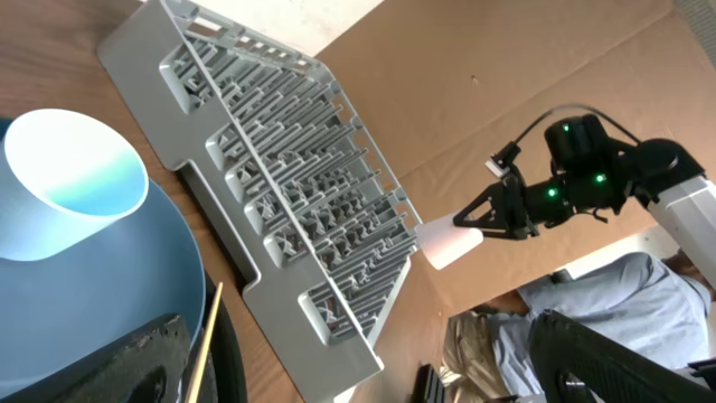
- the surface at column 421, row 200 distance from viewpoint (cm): 98.0
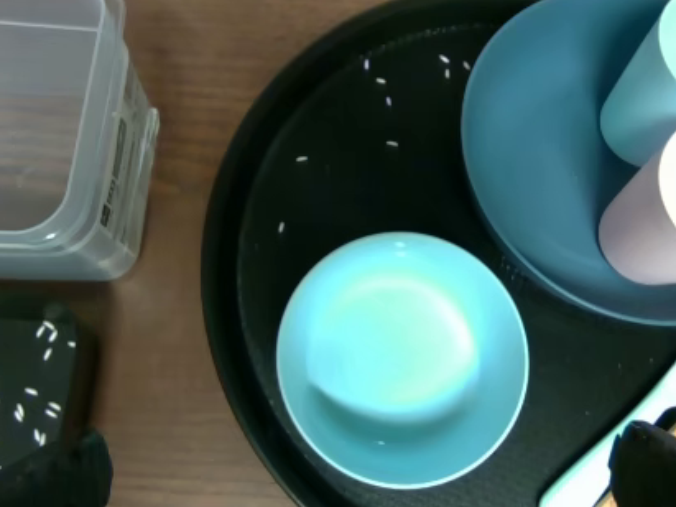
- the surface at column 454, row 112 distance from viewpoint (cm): 33.8
